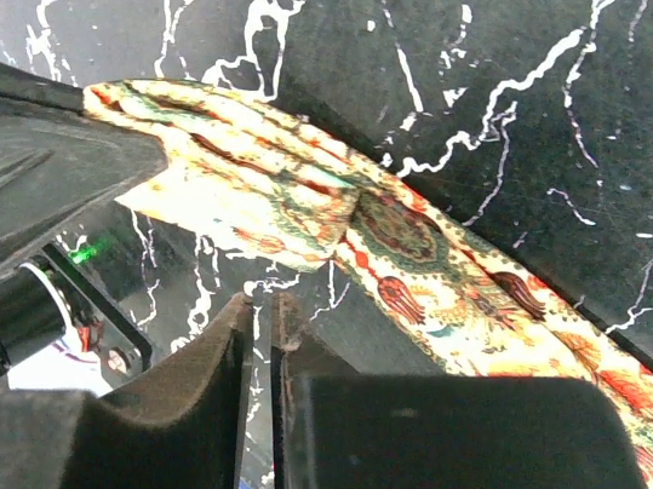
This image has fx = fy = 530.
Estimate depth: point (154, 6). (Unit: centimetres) 19 cm
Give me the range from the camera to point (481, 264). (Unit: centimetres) 15 cm
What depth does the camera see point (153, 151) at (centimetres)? 16 cm
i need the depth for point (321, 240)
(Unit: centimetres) 17 cm
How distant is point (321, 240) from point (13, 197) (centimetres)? 10 cm
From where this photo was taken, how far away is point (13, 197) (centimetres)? 15 cm
